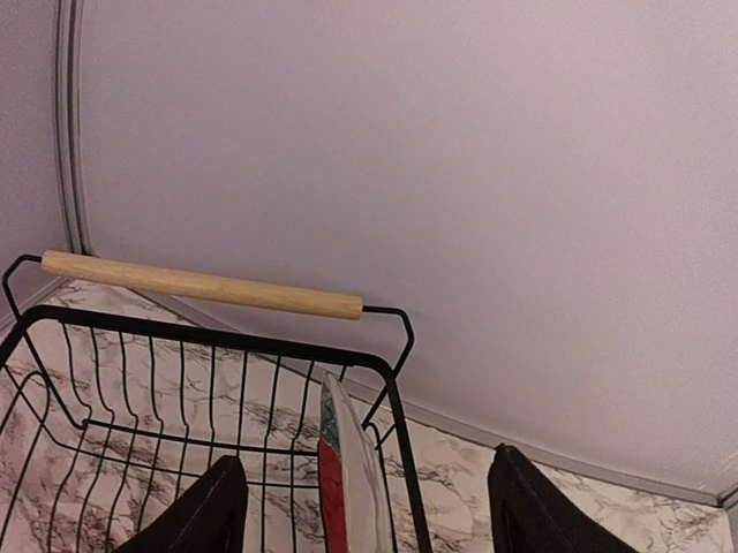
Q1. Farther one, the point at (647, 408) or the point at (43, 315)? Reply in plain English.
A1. Of the point at (647, 408) and the point at (43, 315), the one with the larger depth is the point at (647, 408).

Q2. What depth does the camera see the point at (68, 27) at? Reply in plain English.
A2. The depth of the point at (68, 27) is 34.6 centimetres.

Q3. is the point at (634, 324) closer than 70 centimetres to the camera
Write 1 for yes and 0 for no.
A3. 1

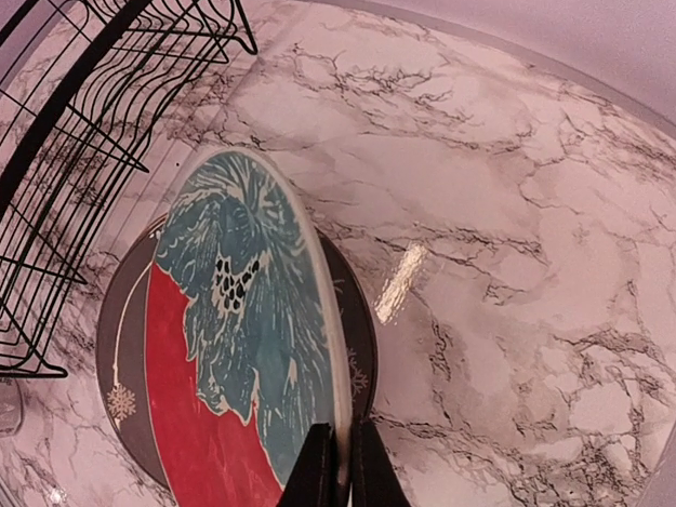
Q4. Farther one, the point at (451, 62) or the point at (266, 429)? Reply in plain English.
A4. Of the point at (451, 62) and the point at (266, 429), the one with the larger depth is the point at (451, 62).

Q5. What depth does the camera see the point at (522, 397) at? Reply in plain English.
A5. The depth of the point at (522, 397) is 22.4 centimetres.

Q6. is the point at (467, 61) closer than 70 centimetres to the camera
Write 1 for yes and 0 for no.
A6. 1

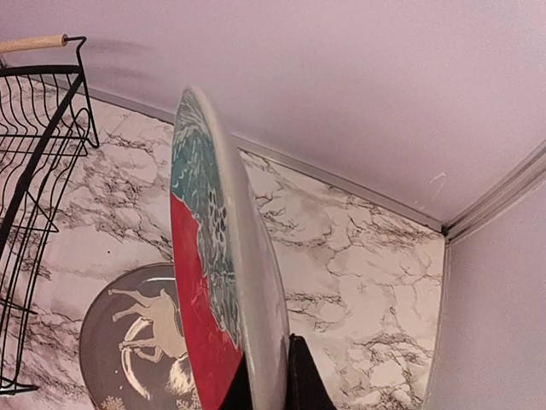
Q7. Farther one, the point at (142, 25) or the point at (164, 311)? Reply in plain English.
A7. Of the point at (142, 25) and the point at (164, 311), the one with the larger depth is the point at (142, 25).

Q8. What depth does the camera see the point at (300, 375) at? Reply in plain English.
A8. The depth of the point at (300, 375) is 6.9 centimetres.

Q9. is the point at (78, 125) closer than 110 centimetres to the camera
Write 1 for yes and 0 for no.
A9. 1

